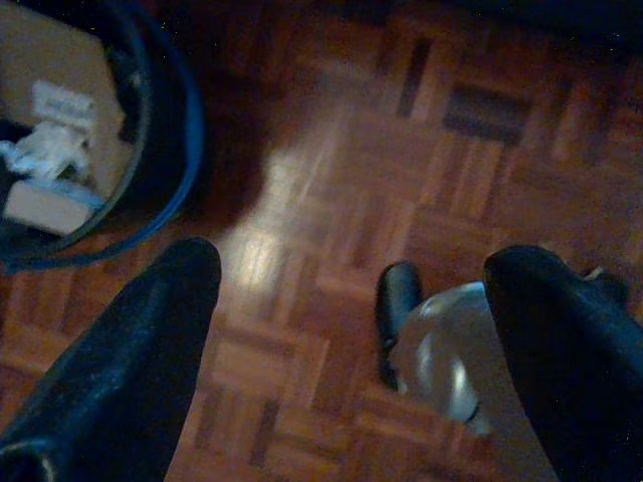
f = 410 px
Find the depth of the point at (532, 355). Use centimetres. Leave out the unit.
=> 8.0
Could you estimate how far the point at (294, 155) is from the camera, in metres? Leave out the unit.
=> 0.657
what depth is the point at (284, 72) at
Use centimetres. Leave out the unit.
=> 64.9
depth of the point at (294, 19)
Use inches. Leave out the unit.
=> 25.2
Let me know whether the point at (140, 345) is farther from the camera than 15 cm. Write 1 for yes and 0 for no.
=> 0
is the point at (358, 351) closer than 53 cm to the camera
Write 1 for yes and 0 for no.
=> 0
